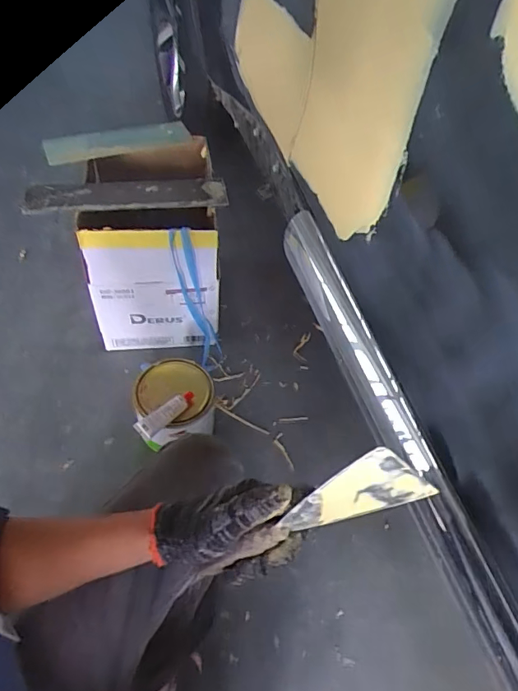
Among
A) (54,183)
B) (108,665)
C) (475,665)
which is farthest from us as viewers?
(54,183)

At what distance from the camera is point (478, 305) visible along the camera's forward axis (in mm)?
407

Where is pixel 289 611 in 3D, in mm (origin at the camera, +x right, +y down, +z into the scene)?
(56, 480, 857)

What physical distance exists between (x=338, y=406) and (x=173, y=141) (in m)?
0.72

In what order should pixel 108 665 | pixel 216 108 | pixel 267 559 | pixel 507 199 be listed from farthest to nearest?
pixel 216 108, pixel 108 665, pixel 267 559, pixel 507 199

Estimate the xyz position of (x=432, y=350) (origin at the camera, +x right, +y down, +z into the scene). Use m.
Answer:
(0.177, 0.005, 0.485)

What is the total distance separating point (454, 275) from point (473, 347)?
0.07m

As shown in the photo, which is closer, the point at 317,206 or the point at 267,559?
the point at 267,559

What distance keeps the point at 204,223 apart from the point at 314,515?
725 millimetres

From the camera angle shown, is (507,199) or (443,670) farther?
(443,670)

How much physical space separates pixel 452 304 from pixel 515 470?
0.15 metres

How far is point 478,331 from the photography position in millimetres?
411

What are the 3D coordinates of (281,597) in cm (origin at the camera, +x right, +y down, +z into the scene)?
(4.2, 46.3, 87.4)

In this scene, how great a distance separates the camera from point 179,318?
1098mm

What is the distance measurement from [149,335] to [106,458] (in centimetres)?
30.8

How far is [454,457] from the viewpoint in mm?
462

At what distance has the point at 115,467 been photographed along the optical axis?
111.9 centimetres

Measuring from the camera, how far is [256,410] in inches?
43.30

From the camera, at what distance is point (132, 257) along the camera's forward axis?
94.9 cm

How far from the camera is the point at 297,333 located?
125.3cm

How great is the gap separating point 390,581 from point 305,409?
387 millimetres

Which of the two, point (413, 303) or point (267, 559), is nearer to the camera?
point (267, 559)

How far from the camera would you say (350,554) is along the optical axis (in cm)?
92.5
